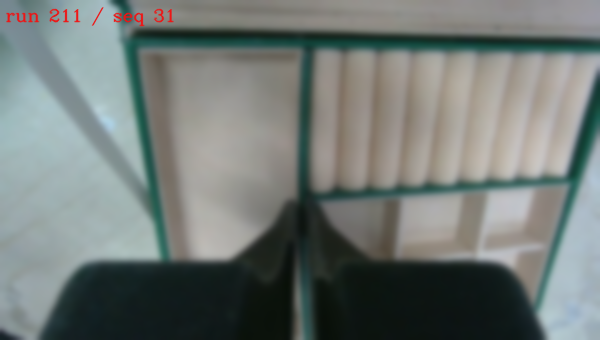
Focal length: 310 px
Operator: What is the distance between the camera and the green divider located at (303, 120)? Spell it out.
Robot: one hundred thirty-one millimetres
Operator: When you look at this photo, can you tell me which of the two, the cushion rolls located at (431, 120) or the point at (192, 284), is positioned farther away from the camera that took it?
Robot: the cushion rolls located at (431, 120)
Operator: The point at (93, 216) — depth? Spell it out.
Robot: two hundred three millimetres
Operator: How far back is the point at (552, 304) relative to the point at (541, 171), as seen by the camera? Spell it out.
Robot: one hundred thirty millimetres
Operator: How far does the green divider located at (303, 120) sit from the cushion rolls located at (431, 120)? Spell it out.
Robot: sixty millimetres
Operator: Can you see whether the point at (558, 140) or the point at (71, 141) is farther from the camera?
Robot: the point at (71, 141)
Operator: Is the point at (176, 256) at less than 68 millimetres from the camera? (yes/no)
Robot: no
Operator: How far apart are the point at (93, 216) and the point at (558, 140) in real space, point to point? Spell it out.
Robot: two hundred seventy-seven millimetres
